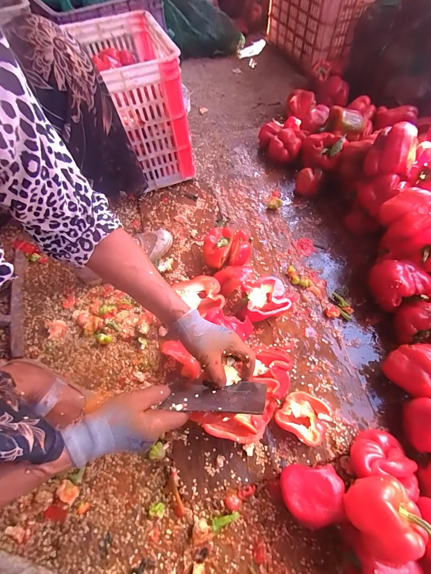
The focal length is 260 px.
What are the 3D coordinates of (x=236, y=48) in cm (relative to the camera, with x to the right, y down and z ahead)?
(10.5, -112.7, 127.5)

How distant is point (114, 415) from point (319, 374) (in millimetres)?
387

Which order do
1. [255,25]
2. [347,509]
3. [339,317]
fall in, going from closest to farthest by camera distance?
[347,509] < [339,317] < [255,25]

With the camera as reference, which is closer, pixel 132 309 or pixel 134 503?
pixel 134 503

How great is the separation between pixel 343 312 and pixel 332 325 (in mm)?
41

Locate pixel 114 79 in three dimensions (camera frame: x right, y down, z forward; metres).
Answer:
(-0.202, -0.420, 0.555)

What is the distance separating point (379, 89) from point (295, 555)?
1.341 meters

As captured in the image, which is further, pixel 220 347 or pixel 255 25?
pixel 255 25

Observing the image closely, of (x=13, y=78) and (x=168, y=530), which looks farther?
(x=168, y=530)

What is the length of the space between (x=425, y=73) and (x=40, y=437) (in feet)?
4.324

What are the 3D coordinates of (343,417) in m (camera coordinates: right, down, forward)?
(0.244, 0.249, 0.473)

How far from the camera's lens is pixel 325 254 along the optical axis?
0.654 m

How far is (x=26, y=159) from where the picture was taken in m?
0.224

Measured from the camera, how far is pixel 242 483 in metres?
0.432

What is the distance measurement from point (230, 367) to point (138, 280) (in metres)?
0.193

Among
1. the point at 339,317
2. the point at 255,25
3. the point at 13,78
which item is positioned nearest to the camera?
the point at 13,78

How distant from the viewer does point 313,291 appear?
0.605 m

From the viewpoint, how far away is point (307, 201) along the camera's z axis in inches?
29.68

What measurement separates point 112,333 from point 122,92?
51.7 cm

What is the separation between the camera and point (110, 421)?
0.316 meters

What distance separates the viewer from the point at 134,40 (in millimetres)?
542

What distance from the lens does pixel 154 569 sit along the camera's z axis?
397 mm

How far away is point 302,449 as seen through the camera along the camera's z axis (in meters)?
0.452
